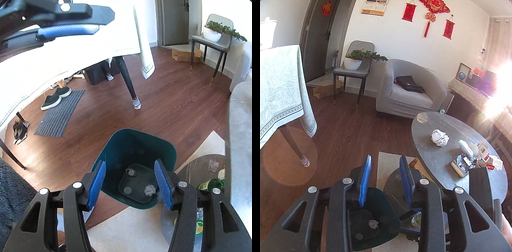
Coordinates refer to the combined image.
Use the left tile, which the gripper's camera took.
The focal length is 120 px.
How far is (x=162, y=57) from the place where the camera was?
1.434 m

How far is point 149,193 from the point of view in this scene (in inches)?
18.67

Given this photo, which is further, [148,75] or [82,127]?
[82,127]

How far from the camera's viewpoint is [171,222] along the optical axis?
1.000ft

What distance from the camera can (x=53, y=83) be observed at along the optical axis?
0.407m

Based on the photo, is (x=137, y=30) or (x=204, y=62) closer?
(x=137, y=30)

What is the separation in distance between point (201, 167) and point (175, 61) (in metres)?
1.432

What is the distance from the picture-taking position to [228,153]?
0.080 meters

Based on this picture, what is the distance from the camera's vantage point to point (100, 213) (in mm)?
467

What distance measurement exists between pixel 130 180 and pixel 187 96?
0.788 meters

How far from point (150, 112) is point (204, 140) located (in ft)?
1.371

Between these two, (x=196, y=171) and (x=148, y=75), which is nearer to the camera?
(x=196, y=171)

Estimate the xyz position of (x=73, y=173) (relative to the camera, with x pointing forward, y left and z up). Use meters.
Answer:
(0.624, 0.316, -0.282)

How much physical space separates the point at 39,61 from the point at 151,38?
2101 millimetres

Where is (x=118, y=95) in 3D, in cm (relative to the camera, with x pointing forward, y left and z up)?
(99.6, 6.6, 26.6)

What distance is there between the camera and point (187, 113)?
766mm

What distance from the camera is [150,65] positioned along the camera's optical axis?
52.3 cm
